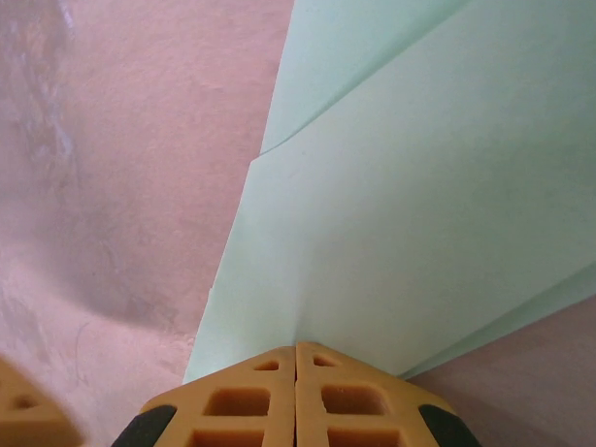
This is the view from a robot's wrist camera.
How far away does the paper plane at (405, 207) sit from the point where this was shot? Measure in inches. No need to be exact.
3 inches.
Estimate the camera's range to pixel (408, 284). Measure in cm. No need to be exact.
7 centimeters.
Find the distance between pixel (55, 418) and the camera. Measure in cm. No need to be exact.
10 centimeters.
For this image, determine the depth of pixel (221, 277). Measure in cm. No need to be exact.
10 centimeters.
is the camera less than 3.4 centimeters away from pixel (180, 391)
No.
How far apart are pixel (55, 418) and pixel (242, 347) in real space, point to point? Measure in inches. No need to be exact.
2 inches.
